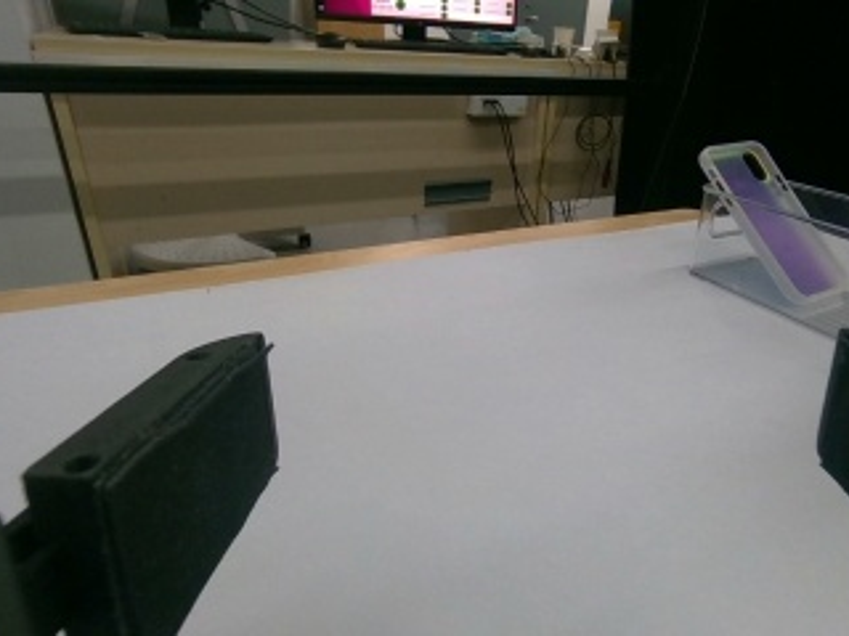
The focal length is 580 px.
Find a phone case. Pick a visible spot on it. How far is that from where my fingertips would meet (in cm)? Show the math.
Where the fingertips would meet: pixel (538, 351), depth ≈ 11.2 cm
Phone case: pixel (736, 165), depth ≈ 46.7 cm
Forward = object depth - fingertip depth = 46.7 - 11.2 = 35.5 cm
Right of the fingertips ≈ 19.6 cm
Down from the fingertips ≈ -13.0 cm
Total distance = sqrt(forward^2 + right^2 + down^2) = sqrt(35.5^2 + 19.6^2 + (-13.0)^2) = 42.6 cm
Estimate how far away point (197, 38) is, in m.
1.382
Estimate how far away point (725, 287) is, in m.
0.455
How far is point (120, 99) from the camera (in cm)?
116.4
